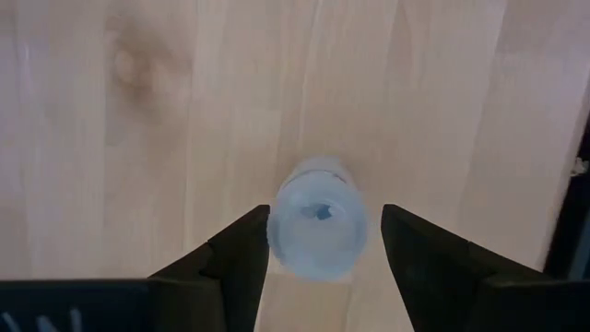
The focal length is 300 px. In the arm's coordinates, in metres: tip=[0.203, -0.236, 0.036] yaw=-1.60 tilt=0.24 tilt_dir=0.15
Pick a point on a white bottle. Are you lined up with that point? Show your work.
White bottle: pixel (316, 231)
Going straight down, the gripper lands at: (325, 221)
Error right in the picture ≈ -0.003 m
Error up in the picture ≈ 0.002 m
Picture right, in the arm's axes = (cos(yaw), sin(yaw)) = (cos(-1.60), sin(-1.60)) = (-0.029, -1.000)
Picture up, in the arm's axes = (-sin(yaw), cos(yaw)) = (1.000, -0.029)
Move = error right × picture right + error up × picture up = -0.003 × (-0.029, -1.000) + 0.002 × (1.000, -0.029) = (0.002, 0.003) m
Goal = tip + move = (0.203, -0.236) + (0.002, 0.003) = (0.205, -0.233) m
Length of the move = √(0.002² + 0.003²) = 0.004 m
Lined up (within 0.02 m)? 0.004 < 0.02, so yes
